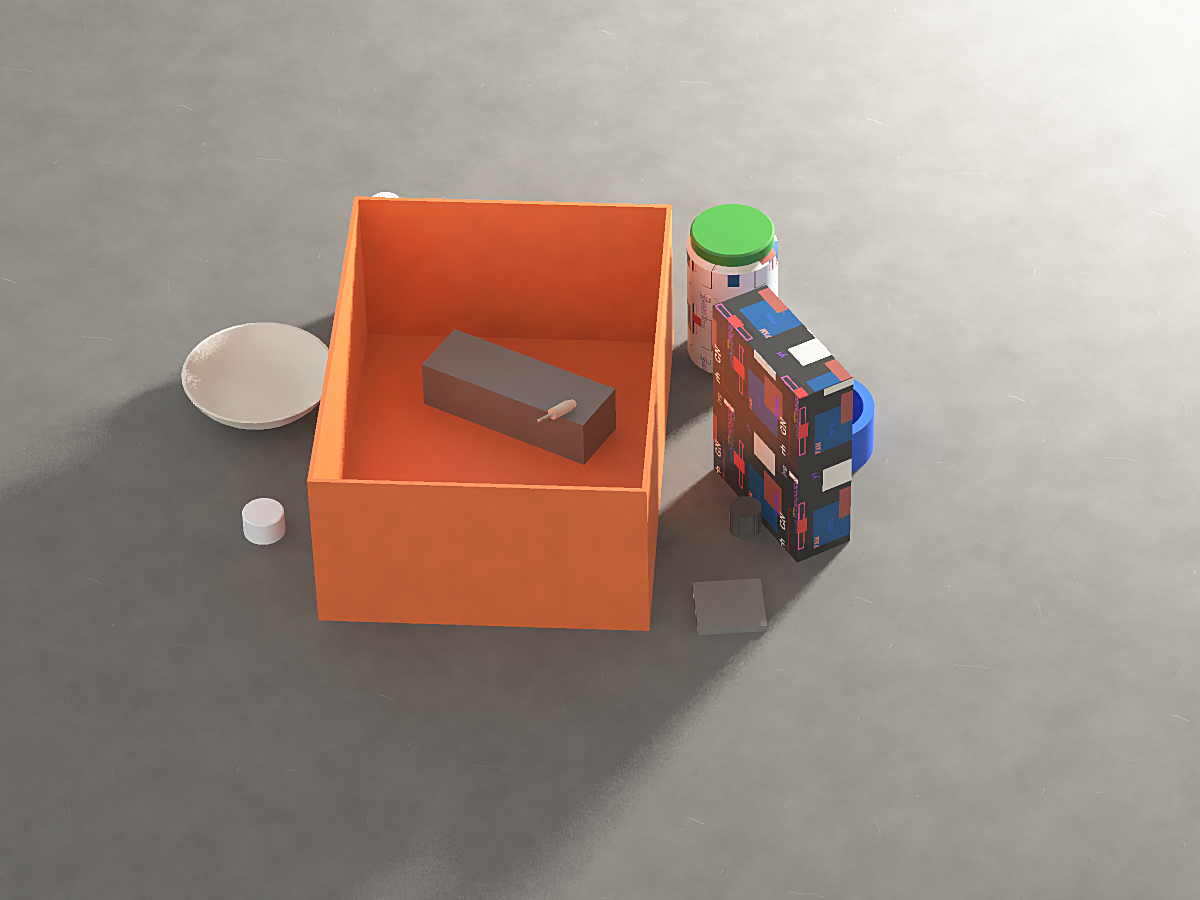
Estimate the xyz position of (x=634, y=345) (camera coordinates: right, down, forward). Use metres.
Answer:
(0.033, -0.101, 4.601)

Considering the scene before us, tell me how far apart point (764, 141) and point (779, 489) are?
599mm

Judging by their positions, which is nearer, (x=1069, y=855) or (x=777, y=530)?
(x=1069, y=855)

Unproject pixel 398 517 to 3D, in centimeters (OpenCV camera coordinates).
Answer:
(-17.9, 6.0, 423.8)

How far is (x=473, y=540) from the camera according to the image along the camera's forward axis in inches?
167.36

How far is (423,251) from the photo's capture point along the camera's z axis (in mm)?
4547

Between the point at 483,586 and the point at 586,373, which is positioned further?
the point at 586,373

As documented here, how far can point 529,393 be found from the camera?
4.477m

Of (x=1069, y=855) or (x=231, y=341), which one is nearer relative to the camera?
(x=1069, y=855)

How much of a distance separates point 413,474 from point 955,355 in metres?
0.540

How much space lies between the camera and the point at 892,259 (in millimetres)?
4694

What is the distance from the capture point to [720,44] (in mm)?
4959

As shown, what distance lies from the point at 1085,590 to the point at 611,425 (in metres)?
0.483

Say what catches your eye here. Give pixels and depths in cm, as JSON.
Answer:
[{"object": "bowl", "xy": [256, 375], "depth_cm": 457.7}, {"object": "cap", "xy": [745, 517], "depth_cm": 438.1}]

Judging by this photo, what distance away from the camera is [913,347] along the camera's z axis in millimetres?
4595

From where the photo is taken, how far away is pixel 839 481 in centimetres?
433.5

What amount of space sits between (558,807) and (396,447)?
1.617 feet

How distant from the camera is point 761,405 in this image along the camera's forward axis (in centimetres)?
431.9
